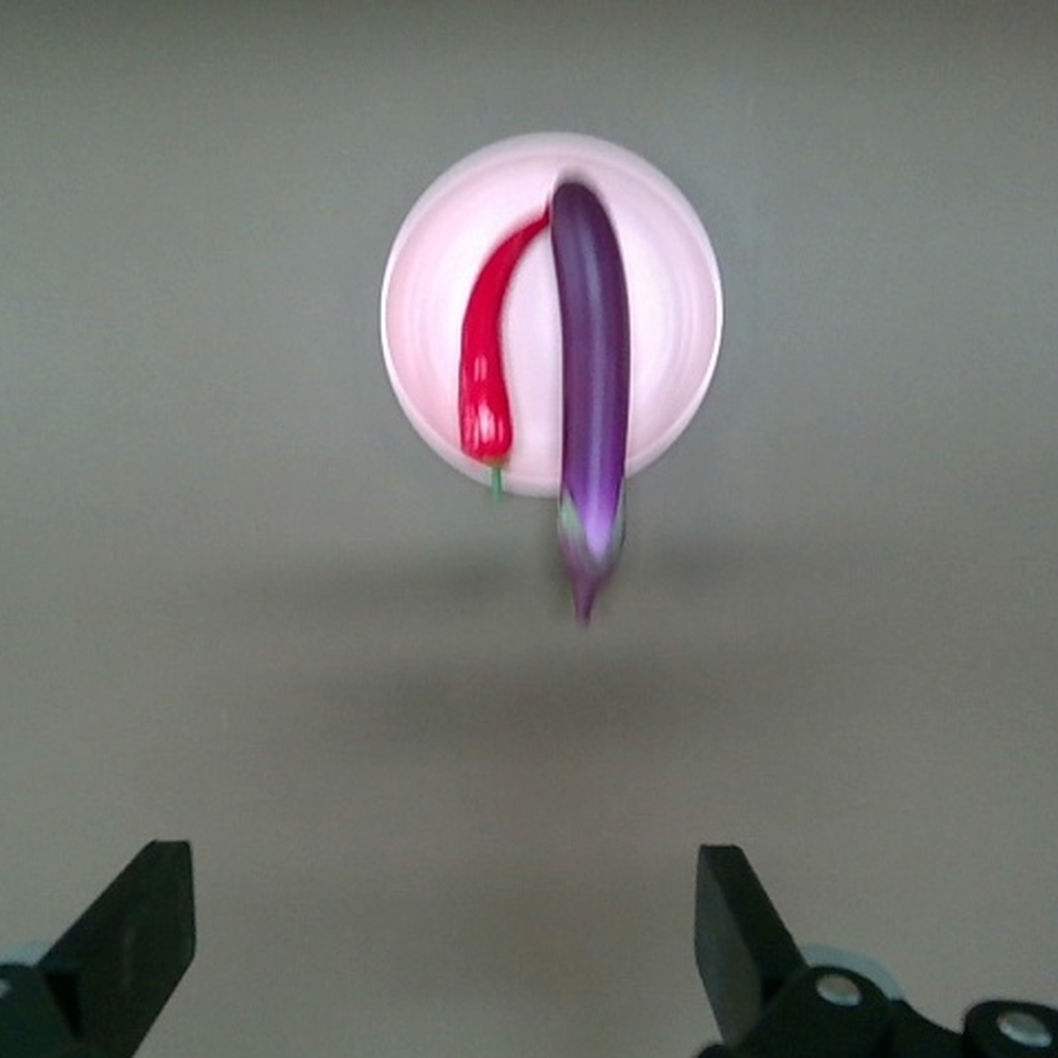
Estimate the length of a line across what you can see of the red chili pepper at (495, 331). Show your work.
True span ≈ 13.3 cm
Edges: (475, 458), (512, 231)
Apparent span = sqrt((512 - 475)^2 + (458 - 231)^2) = 230 px
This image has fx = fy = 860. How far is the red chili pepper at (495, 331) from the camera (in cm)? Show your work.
Depth = focal length * true span / apparent span = 860 * 13.3 / 230 = 49.7 cm
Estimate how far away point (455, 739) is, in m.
0.556
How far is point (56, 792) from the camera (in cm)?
57.6
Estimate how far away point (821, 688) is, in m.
0.538
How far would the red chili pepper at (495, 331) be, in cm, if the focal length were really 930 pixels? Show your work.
Depth = focal length * true span / apparent span = 930 * 13.3 / 230 = 53.8 cm
